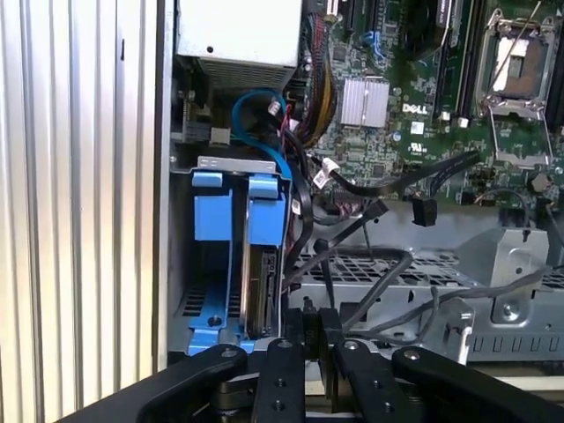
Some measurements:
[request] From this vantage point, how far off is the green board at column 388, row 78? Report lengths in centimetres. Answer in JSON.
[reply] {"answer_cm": 33.3}
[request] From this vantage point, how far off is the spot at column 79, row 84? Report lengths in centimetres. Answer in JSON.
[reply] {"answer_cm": 32.1}
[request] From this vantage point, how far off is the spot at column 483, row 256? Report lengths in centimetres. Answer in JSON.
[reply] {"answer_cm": 30.6}
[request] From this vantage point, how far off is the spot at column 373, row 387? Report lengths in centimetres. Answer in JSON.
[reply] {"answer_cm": 8.7}
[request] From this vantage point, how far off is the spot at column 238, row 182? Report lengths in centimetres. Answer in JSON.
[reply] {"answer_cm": 21.3}
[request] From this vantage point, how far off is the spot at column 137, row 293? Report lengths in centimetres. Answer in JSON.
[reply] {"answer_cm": 36.1}
